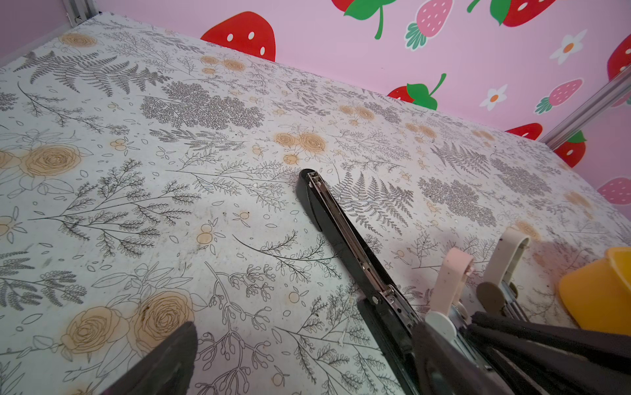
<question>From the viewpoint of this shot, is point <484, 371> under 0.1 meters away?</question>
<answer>nope</answer>
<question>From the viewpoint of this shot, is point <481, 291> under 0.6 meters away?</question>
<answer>yep</answer>
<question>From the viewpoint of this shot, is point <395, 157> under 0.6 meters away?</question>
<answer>yep</answer>
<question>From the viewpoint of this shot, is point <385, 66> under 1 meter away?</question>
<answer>yep</answer>
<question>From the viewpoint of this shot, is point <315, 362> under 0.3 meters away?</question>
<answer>yep</answer>
